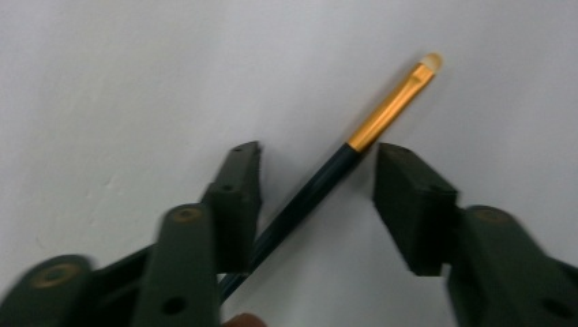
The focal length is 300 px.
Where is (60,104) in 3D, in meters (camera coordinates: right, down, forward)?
(-0.083, -0.022, 0.106)

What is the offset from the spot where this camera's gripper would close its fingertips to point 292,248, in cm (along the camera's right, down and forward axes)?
(-0.9, 3.1, 0.3)

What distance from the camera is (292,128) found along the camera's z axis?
105 mm

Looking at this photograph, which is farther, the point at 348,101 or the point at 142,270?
the point at 348,101

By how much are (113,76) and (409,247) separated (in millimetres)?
110

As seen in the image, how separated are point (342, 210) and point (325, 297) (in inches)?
1.47

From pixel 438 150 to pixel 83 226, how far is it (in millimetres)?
138

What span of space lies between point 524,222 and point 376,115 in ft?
0.235

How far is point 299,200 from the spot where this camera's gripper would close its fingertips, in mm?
14

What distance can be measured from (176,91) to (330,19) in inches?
2.30

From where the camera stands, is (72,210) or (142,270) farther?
(72,210)

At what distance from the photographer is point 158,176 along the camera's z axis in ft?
0.362

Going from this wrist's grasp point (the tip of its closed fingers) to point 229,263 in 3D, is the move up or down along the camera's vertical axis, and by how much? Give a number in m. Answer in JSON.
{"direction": "down", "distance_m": 0.023}

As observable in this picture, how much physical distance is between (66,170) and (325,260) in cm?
10.4

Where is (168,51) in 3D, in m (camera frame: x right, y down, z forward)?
(-0.042, -0.039, 0.101)

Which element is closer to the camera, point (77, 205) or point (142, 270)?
point (142, 270)

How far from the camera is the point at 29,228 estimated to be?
0.380 ft

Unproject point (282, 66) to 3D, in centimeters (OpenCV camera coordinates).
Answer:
(-0.2, -3.3, 10.1)

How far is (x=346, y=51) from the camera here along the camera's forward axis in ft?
0.328

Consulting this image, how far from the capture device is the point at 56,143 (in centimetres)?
10.9

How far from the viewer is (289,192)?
0.361 feet

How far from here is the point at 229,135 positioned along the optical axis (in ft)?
0.350

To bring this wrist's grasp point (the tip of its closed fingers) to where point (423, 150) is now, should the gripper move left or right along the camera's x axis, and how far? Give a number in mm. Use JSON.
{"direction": "right", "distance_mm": 38}

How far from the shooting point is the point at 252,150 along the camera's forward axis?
101mm

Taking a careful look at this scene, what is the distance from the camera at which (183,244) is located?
6.1cm
